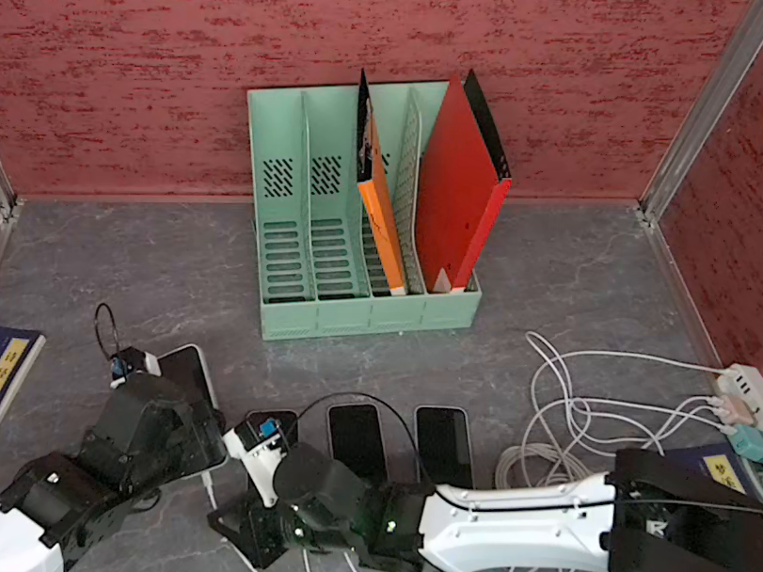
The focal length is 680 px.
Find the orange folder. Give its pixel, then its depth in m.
(371, 179), 0.829 m
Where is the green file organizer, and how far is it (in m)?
(322, 274), 1.128 m
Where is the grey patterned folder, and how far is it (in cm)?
(411, 128), 104.9 cm
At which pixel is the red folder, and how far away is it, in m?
(458, 222), 0.925 m
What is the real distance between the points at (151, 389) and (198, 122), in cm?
62.6
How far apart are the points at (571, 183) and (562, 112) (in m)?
0.171
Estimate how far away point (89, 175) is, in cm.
123.2
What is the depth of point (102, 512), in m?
0.553
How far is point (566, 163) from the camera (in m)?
1.205
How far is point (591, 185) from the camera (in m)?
1.251
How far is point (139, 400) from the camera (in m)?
0.590
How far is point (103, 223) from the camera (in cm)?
120.6
